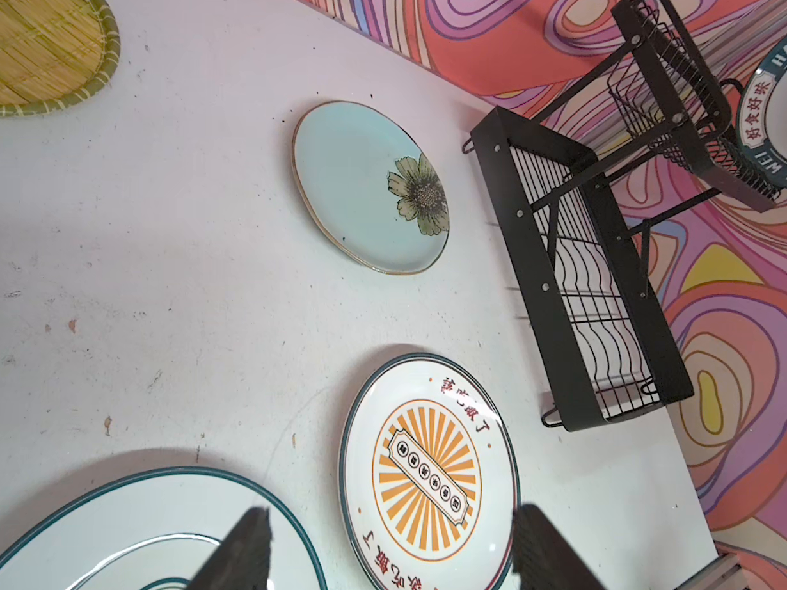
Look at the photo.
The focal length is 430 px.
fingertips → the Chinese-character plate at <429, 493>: 0.305 m
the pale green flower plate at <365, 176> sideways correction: 0.028 m to the left
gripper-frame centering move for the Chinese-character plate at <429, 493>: 0.033 m to the right and 0.231 m down
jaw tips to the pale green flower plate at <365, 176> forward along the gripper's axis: 0.418 m
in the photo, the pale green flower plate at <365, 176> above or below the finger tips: above
